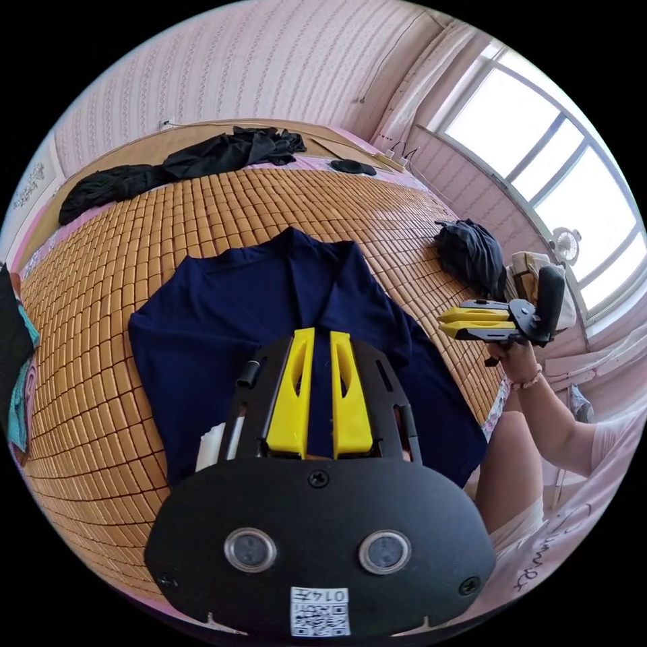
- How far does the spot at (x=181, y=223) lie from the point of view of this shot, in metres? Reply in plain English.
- Looks like 0.269 m.
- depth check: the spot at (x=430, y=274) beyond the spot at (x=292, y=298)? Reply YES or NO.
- YES.
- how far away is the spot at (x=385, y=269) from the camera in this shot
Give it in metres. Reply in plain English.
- The depth is 0.382 m.
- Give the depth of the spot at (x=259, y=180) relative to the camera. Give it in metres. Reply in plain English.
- 0.386 m.
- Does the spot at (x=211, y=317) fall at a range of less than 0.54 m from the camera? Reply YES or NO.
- YES.
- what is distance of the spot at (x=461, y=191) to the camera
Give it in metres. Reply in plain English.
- About 1.076 m.
